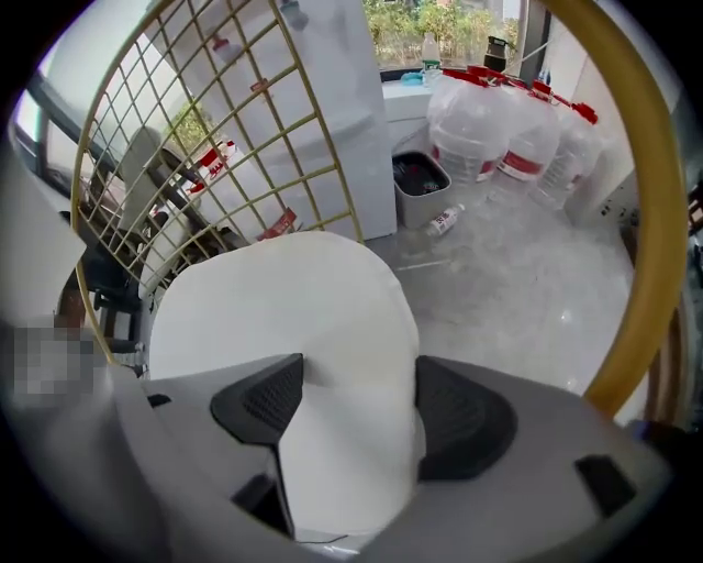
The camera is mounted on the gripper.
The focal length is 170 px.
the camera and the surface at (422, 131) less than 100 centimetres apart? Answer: yes
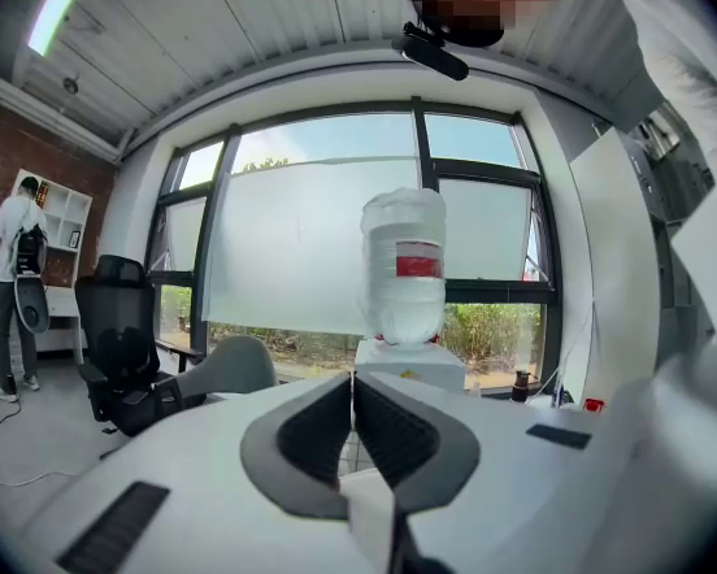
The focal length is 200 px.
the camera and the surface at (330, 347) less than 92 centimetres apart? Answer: no
